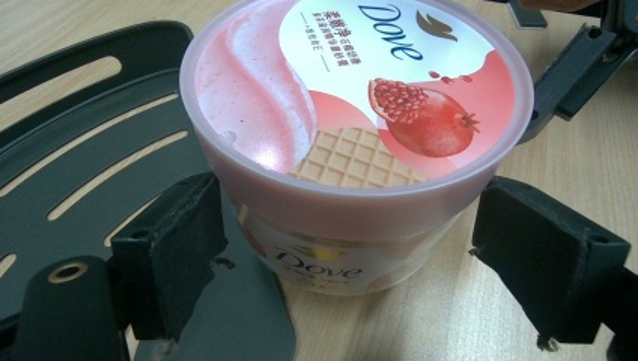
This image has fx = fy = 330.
(1) Does the camera see point column 158, row 104 at a greater distance than point column 212, row 236?
Solution: yes
(2) i need the depth for point column 364, row 265
Solution: That's 8.6 cm.
(3) Tell me how far into the scene point column 596, row 196 sits, measured from the camera.
Solution: I'd say 17.4 cm.
(4) For this image, determine the depth of the Dove tub at column 354, row 136.
Solution: Looks like 7.0 cm.
(5) Find the depth of point column 252, row 208.
Solution: 7.9 cm.
(6) How much distance separates the camera from point column 388, row 274?
Solution: Roughly 9.5 cm from the viewpoint.
(7) Range to point column 212, row 191?
Solution: Point column 212, row 191 sits about 8.9 cm away.
